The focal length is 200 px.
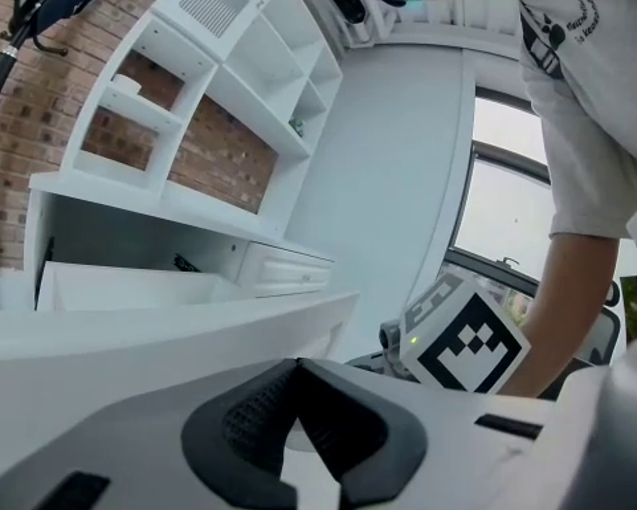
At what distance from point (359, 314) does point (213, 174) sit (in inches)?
46.70

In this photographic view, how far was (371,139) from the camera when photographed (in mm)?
1321

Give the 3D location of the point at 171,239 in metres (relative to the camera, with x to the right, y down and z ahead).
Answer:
(-0.503, -0.058, 0.586)

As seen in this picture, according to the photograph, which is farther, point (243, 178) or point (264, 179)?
point (264, 179)

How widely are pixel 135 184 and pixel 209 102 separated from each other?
55.5 cm

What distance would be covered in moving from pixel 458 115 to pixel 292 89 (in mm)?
1150

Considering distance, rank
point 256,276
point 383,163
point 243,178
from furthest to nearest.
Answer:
point 383,163 → point 243,178 → point 256,276

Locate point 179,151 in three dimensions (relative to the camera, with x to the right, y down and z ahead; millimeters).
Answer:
(-629, -487, 744)

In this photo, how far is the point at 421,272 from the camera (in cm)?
114.0

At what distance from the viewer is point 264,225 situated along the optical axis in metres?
1.227

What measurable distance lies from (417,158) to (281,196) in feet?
3.026

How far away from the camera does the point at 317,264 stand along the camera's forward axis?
80.1 cm

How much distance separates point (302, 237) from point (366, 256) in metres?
0.461

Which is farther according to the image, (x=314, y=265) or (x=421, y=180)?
(x=421, y=180)

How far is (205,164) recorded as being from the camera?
2.916 feet

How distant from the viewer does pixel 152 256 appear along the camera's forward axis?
604mm

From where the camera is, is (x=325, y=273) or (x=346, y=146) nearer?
(x=325, y=273)

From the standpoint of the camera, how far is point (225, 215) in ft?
3.348

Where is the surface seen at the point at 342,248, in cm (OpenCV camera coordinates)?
(15.6, -4.4, 132.0)

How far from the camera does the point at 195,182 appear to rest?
0.872 meters

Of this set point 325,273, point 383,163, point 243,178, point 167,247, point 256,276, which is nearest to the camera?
point 256,276

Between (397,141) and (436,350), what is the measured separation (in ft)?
4.940

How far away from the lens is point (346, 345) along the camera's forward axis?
1.246 meters
